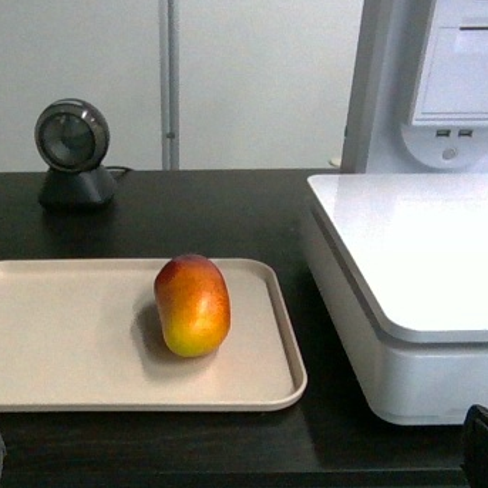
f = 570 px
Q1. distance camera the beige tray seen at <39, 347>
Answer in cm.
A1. 47.9 cm

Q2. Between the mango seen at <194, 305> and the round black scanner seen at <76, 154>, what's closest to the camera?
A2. The mango

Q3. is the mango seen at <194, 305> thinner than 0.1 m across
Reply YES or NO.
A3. YES

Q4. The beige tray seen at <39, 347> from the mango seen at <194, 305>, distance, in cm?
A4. 13.9 cm

